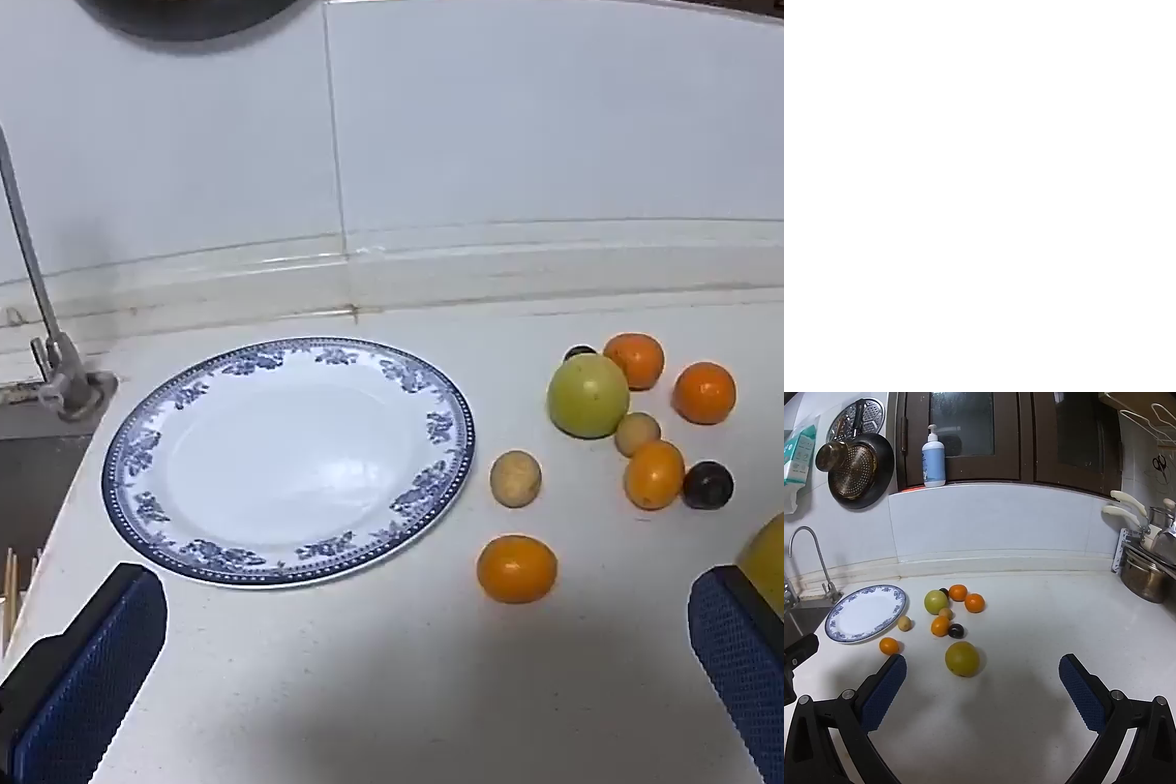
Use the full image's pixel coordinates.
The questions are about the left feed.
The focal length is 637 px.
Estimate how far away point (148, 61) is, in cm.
39.5
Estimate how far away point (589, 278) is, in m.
0.520
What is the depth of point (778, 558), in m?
0.241
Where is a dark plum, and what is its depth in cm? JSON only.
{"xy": [707, 484], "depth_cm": 30.8}
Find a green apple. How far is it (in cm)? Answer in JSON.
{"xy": [588, 392], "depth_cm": 35.5}
